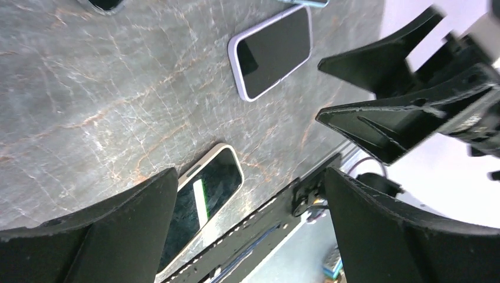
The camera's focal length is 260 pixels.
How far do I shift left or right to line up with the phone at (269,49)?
Right by 22mm

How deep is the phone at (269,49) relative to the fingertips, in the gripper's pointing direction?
198mm

